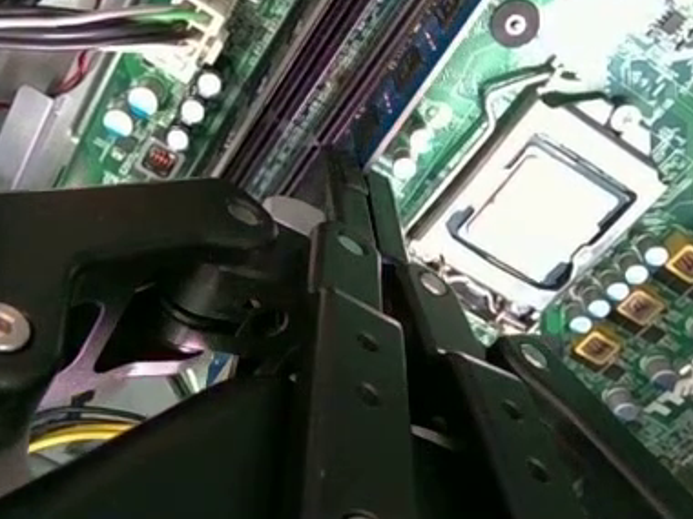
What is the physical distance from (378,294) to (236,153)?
0.283 ft

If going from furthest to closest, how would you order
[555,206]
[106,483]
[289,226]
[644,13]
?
[555,206] → [644,13] → [289,226] → [106,483]

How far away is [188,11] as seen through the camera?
15.5cm

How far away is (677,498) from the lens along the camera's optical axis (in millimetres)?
106

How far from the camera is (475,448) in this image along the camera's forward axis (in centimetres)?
9.1

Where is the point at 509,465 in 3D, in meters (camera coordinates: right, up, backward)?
(0.019, -0.024, -0.087)

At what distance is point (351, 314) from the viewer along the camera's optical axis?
101mm

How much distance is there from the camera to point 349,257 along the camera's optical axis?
0.122m

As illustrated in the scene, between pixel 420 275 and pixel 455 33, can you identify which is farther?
pixel 455 33

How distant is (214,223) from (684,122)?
0.140 metres

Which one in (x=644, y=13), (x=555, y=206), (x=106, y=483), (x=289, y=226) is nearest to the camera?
(x=106, y=483)

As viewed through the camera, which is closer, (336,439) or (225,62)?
(336,439)

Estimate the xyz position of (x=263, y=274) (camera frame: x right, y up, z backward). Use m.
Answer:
(-0.013, -0.002, -0.115)

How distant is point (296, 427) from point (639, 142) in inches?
5.90

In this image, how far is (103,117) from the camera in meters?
0.195

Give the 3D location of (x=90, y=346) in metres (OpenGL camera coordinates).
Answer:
(-0.036, -0.012, -0.099)

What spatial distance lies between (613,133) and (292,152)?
8.4cm

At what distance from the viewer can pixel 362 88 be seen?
187 mm

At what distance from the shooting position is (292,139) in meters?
0.192

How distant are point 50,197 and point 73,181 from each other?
0.120 meters

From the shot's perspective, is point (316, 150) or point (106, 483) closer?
point (106, 483)

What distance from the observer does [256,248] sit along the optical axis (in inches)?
4.48

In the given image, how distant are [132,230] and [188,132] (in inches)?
3.67
